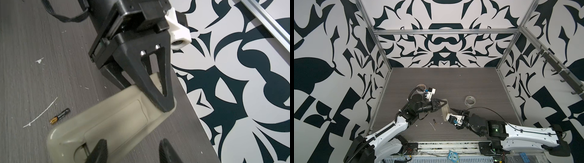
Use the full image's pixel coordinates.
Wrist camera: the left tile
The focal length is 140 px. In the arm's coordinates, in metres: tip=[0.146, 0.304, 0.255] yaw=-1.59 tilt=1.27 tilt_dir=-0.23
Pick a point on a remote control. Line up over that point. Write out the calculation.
Remote control: at (117, 123)
Spot straight below the gripper: (116, 153)
Error right in the picture ~ -0.004 m
Error up in the picture ~ 0.019 m
Picture right, in the arm's axes = (cos(yaw), sin(yaw)) = (cos(-1.59), sin(-1.59)) = (-0.019, -1.000)
Picture up, in the arm's axes = (-sin(yaw), cos(yaw)) = (1.000, -0.019)
Move = error right * picture right + error up * picture up = -0.004 * (-0.019, -1.000) + 0.019 * (1.000, -0.019) = (0.019, 0.004) m
New position = tip + move = (0.146, 0.304) + (0.019, 0.004) = (0.165, 0.308) m
Distance to move = sqrt(0.019**2 + 0.004**2) = 0.019 m
Lined up to begin with (within 0.02 m)? 0.019 < 0.02, so yes
